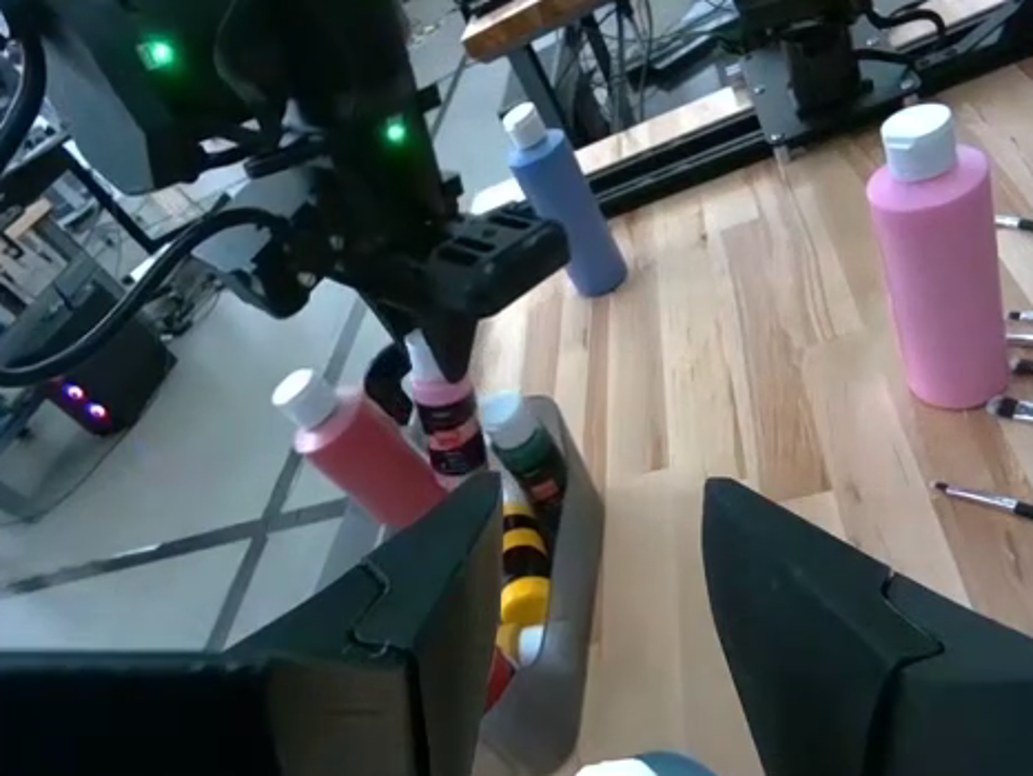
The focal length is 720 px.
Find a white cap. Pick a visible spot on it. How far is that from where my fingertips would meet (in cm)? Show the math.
Where the fingertips would meet: pixel (607, 522), depth: about 11.0 cm
White cap: pixel (918, 131), depth: about 30.0 cm
Ahead = object depth - fingertip depth = 30.0 - 11.0 = 19.0 cm
Right of the fingertips: about 14.9 cm
Down from the fingertips: about -13.0 cm
Straight-line distance = sqrt(ahead^2 + right^2 + down^2) = sqrt(19.0^2 + 14.9^2 + (-13.0)^2) = 27.4 cm
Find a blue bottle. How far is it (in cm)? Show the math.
Pixel: (544, 165)
Edge pixels: (515, 107), (608, 291)
Apparent span = sqrt((608 - 515)^2 + (291 - 107)^2) = 206 px
Real span: about 16.7 cm
Distance = focal length * real span / apparent span = 720 * 16.7 / 206 = 58.4 cm
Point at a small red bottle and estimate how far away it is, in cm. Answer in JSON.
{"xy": [351, 444], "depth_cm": 38.4}
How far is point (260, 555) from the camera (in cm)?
207.5
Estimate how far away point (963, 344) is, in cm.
35.7
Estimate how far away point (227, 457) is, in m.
2.591
